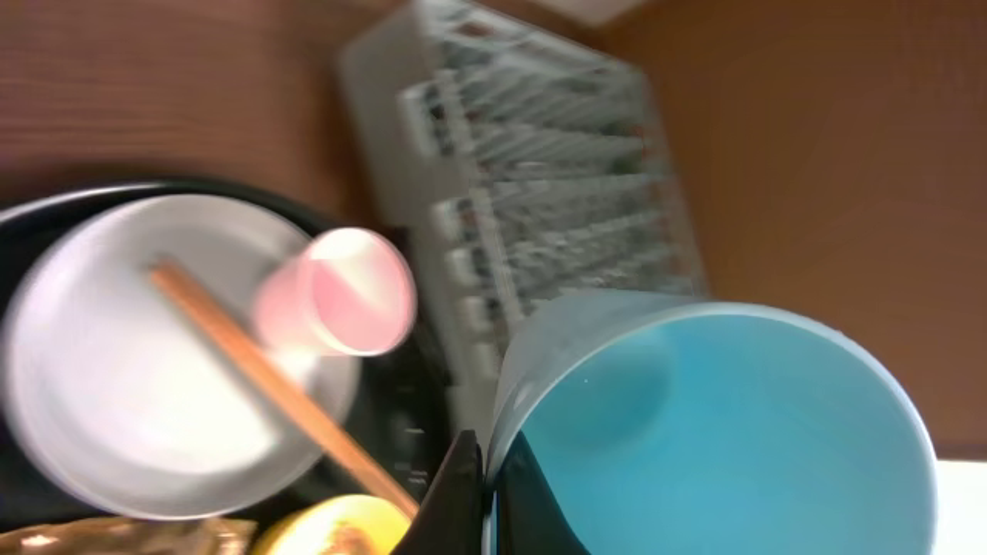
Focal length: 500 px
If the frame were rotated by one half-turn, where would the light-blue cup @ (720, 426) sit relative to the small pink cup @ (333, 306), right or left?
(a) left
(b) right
(a) left

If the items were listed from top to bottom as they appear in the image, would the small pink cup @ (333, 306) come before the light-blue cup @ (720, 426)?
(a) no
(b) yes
(b) yes

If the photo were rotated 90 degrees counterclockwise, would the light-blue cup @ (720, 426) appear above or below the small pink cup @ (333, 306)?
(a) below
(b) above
(b) above

